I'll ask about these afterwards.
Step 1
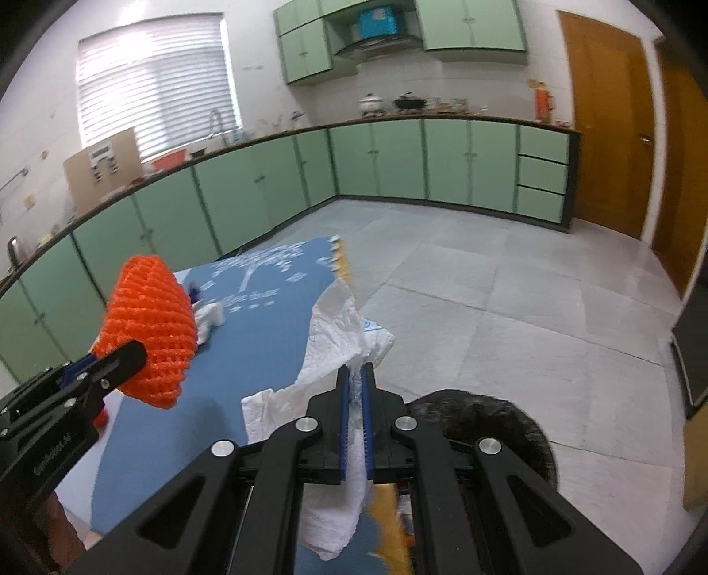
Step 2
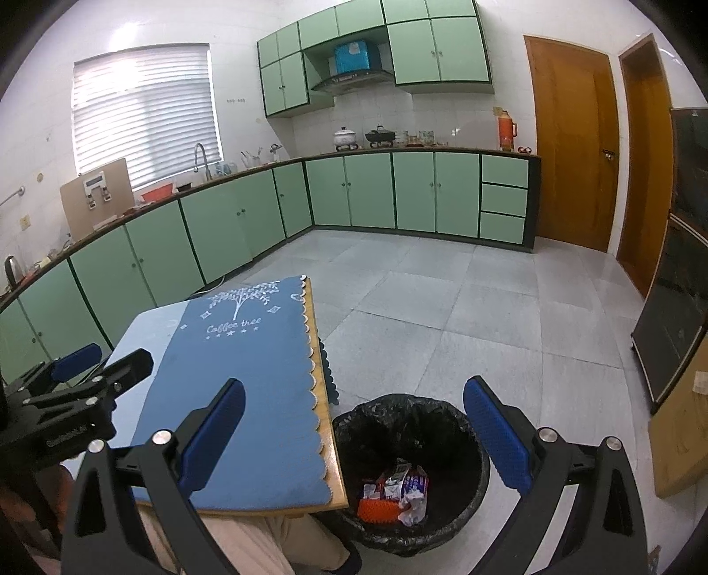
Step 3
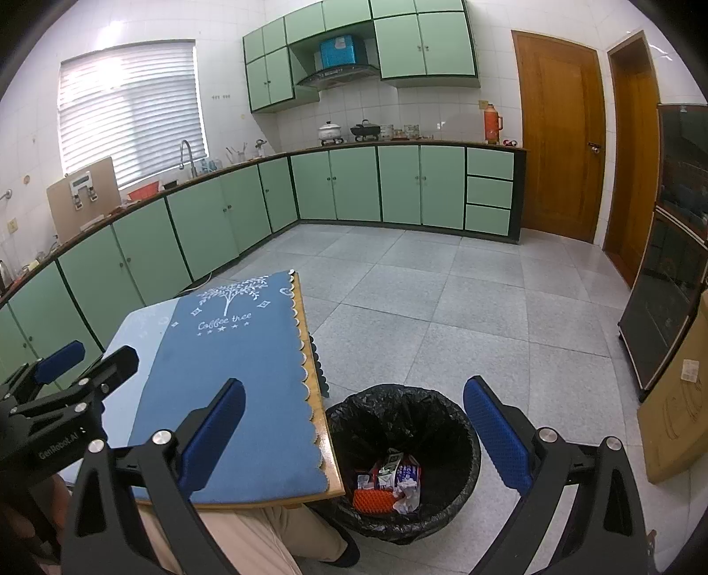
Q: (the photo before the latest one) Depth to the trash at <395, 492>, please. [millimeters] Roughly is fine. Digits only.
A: 516
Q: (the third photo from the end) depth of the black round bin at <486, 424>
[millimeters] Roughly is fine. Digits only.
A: 407
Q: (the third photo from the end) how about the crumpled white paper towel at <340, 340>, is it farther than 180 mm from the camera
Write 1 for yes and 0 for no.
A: 0
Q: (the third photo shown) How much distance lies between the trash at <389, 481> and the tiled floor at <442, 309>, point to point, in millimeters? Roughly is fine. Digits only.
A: 947
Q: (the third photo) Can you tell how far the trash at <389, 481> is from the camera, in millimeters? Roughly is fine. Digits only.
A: 542
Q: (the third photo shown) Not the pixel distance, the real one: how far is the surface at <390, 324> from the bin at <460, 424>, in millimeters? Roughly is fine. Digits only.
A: 795
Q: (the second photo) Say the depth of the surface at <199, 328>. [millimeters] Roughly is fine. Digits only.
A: 550
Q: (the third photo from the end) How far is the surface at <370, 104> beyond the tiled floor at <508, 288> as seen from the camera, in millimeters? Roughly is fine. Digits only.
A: 872
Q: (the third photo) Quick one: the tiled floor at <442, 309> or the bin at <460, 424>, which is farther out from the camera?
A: tiled floor
